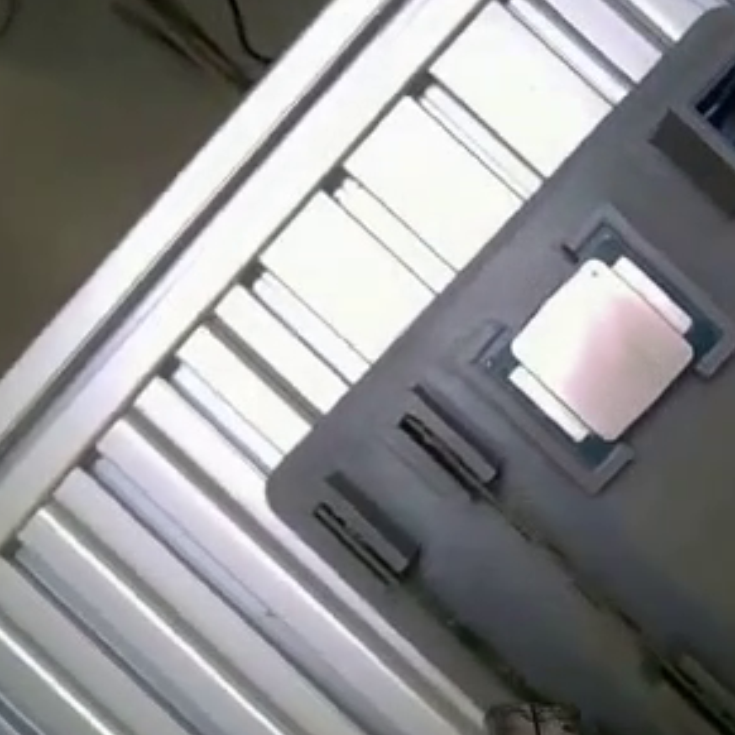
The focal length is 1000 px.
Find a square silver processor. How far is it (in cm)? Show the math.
Pixel: (602, 344)
Opposite edges: (556, 397), (661, 288)
Apparent size = √((661 - 556)² + (397 - 288)²) = 151 px
Actual size ≈ 4.4 cm
Depth = focal length × actual size / apparent size = 1000 × 4.4 / 151 = 29.1 cm
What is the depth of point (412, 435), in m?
0.284
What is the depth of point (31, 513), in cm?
32.5
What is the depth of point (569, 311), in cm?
28.7
